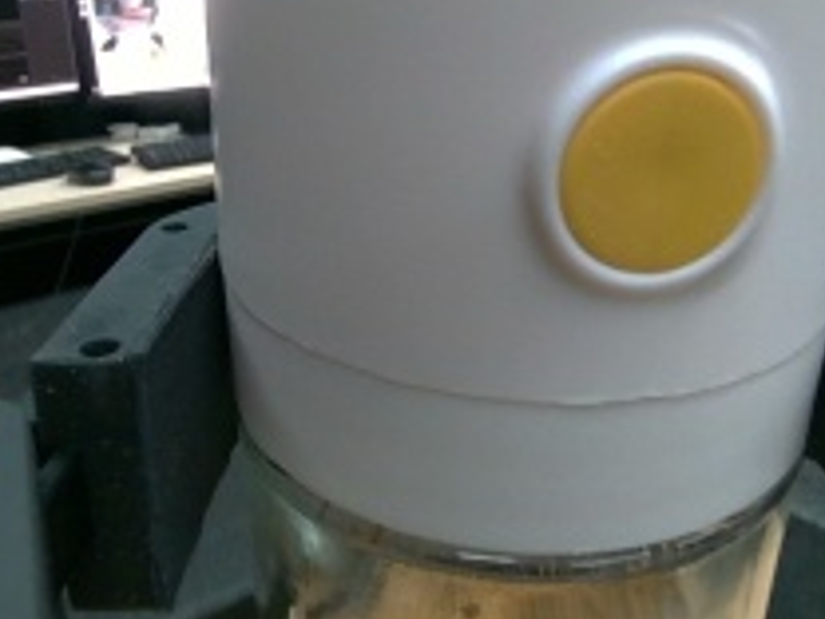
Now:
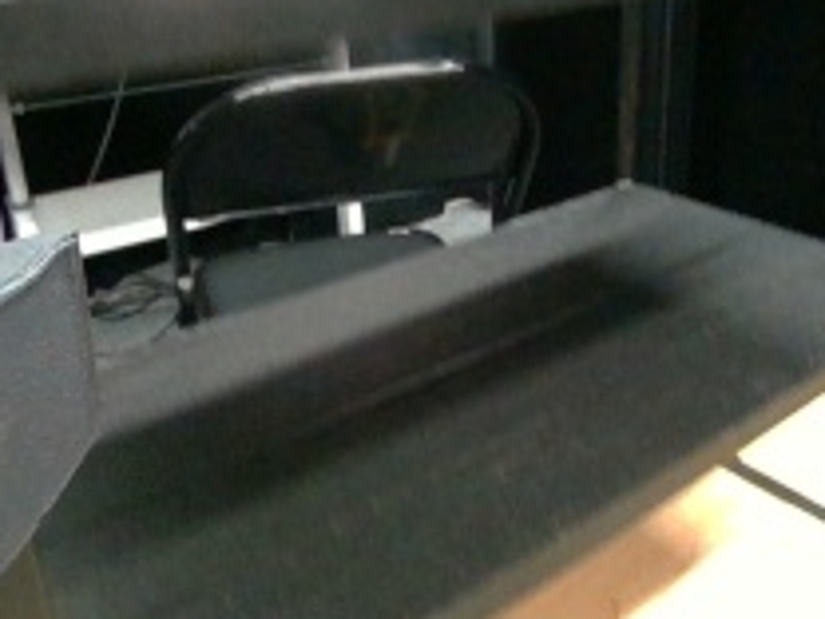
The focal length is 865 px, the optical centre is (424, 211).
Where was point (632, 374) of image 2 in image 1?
out of view
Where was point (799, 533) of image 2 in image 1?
out of view
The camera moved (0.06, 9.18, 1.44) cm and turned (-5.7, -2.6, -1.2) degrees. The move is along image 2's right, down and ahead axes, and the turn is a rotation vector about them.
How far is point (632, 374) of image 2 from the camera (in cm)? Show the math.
In image 1: out of view, so can't triangulate
Estimated depth ~ 28.4 cm
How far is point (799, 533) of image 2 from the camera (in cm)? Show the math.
In image 1: out of view, so can't triangulate
Estimated depth ~ 37.0 cm
